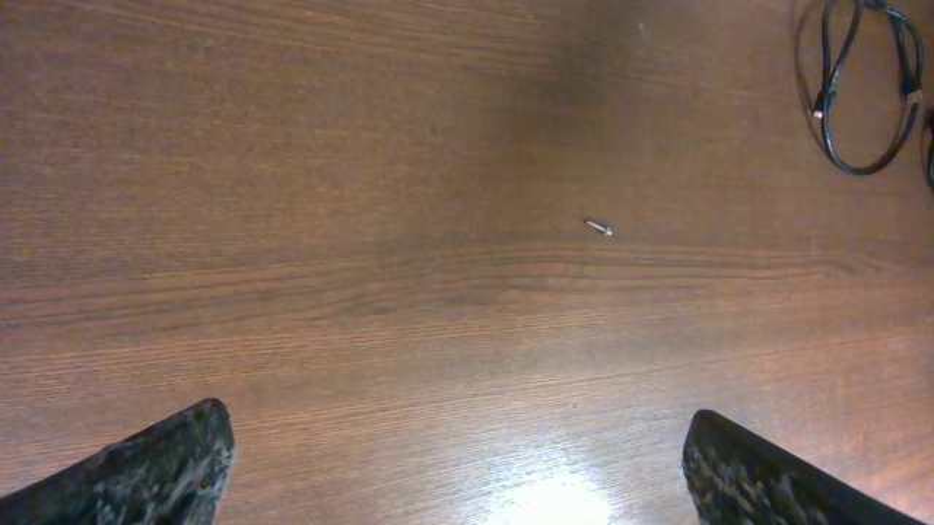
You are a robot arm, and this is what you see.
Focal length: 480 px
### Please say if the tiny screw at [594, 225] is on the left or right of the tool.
Right.

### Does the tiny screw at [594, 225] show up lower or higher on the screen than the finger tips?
Higher.

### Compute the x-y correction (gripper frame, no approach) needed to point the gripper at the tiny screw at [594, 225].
10.0 cm to the right, 6.6 cm down.

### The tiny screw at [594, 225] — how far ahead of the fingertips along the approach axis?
28.0 cm.

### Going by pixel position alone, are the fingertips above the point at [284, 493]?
Yes.

